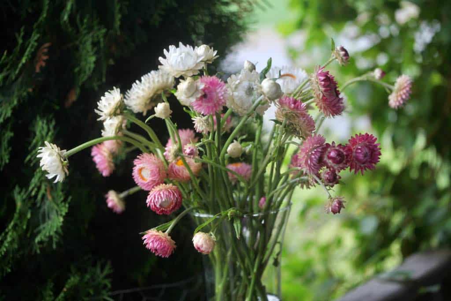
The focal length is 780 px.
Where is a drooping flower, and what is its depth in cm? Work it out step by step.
Pixel: (148, 91)
Endpoints: (128, 107), (169, 73)
Size in pixels = sqrt((169 - 128)^2 + (107 - 73)^2) = 53 px
Physical size: about 5.3 cm
Depth = focal length * physical size / size in pixels = 780 * 5.3 / 53 = 78.0 cm
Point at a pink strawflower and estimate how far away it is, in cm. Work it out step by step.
Pixel: (327, 93)
Endpoints: (317, 69), (335, 115)
Size in pixels = sqrt((335 - 317)^2 + (115 - 69)^2) = 49 px
Physical size: about 4.7 cm
Depth = focal length * physical size / size in pixels = 780 * 4.7 / 49 = 74.8 cm
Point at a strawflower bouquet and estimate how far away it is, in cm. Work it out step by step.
Pixel: (227, 156)
Endpoints: (48, 173), (375, 140)
Size in pixels = sqrt((375 - 48)^2 + (173 - 140)^2) = 329 px
Physical size: about 33.1 cm
Depth = focal length * physical size / size in pixels = 780 * 33.1 / 329 = 78.5 cm
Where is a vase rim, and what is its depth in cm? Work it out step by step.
Pixel: (245, 215)
Endpoints: (192, 214), (290, 207)
Size in pixels = sqrt((290 - 192)^2 + (214 - 207)^2) = 98 px
Physical size: about 10.4 cm
Depth = focal length * physical size / size in pixels = 780 * 10.4 / 98 = 82.8 cm
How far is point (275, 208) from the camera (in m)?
0.83
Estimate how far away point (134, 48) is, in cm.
96.3
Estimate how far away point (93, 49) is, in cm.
92.5
